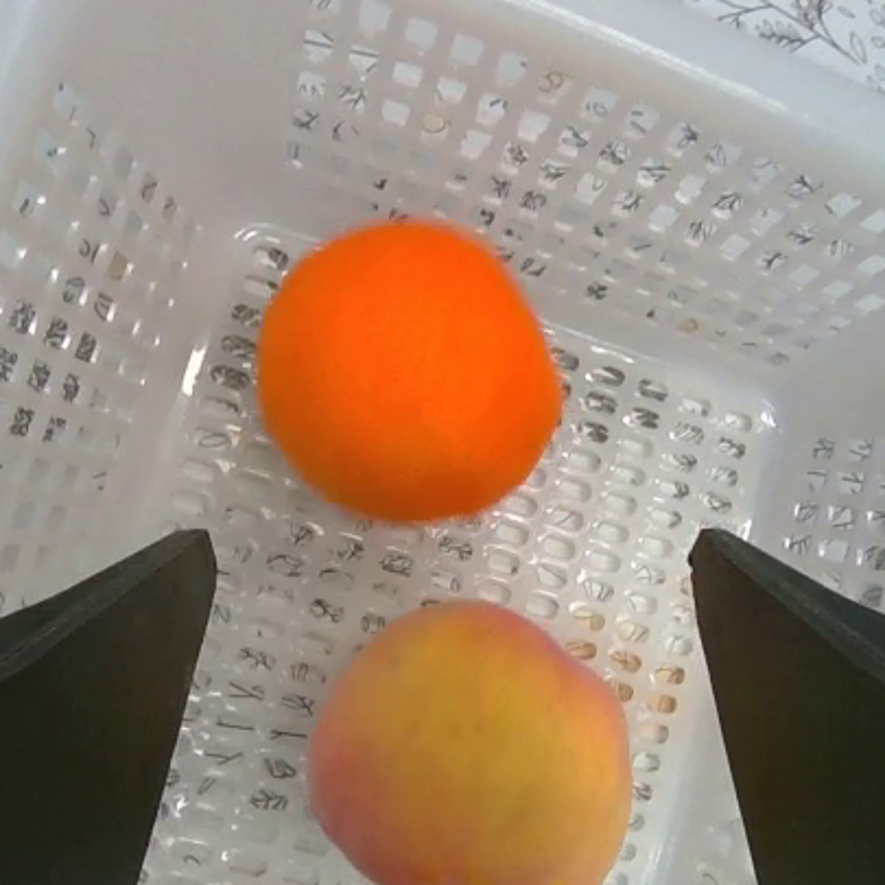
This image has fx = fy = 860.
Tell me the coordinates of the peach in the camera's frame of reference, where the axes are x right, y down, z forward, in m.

[0.002, 0.069, 0.176]

